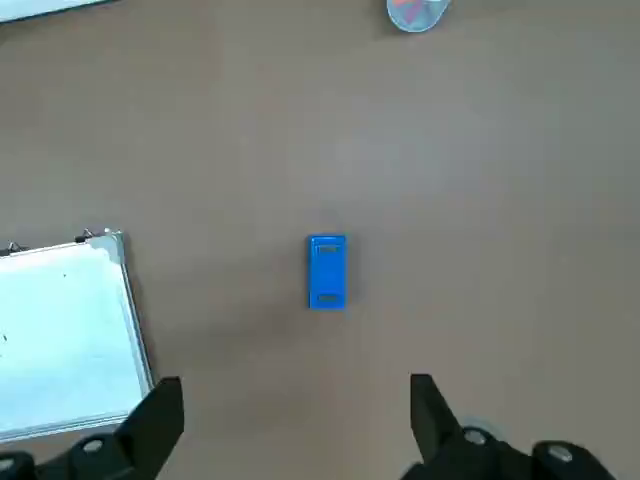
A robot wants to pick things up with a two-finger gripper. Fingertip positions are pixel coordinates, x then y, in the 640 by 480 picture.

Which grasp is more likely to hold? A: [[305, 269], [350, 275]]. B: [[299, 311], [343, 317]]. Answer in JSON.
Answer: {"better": "A", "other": "misses"}

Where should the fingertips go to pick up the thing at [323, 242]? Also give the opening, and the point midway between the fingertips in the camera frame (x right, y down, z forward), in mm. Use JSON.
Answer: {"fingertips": [[304, 270], [352, 270]], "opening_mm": 72, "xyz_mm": [11, 43, 583]}

